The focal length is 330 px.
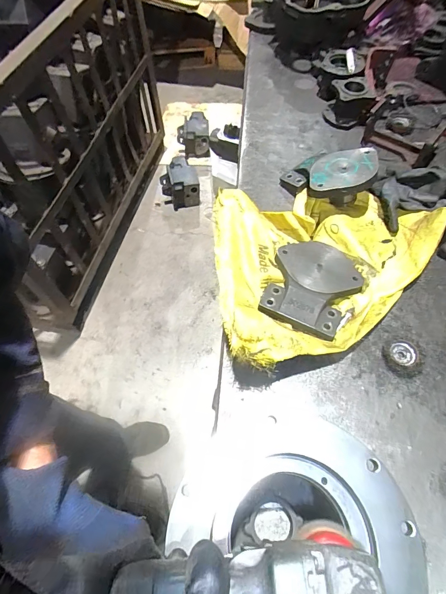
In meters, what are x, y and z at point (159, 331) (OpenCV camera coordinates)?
(-0.271, 0.149, 1.429)

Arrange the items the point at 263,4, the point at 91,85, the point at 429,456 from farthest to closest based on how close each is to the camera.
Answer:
the point at 91,85 → the point at 263,4 → the point at 429,456

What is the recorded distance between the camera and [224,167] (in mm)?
1853

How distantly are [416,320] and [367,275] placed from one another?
4.71 inches

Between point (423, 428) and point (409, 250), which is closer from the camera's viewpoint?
point (423, 428)

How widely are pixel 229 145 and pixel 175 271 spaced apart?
876 millimetres

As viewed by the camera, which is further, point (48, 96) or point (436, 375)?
point (48, 96)

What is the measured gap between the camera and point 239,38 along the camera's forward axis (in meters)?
2.356

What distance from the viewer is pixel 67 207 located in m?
1.257

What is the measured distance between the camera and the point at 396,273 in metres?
0.660

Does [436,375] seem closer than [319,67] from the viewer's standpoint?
Yes

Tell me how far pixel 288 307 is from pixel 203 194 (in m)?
1.415

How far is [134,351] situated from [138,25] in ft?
5.020

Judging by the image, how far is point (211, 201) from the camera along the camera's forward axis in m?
1.871

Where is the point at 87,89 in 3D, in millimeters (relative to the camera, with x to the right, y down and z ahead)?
(-513, -789, 1271)

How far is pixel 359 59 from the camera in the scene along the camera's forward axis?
0.913 meters

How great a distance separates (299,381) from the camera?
1.888 feet

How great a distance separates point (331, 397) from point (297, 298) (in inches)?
7.06

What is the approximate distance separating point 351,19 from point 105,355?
53.98 inches

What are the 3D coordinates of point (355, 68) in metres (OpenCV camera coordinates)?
(0.363, -0.625, 0.917)

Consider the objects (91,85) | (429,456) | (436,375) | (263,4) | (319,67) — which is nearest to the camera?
(429,456)

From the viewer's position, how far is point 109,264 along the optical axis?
1.685m

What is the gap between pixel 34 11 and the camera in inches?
45.80
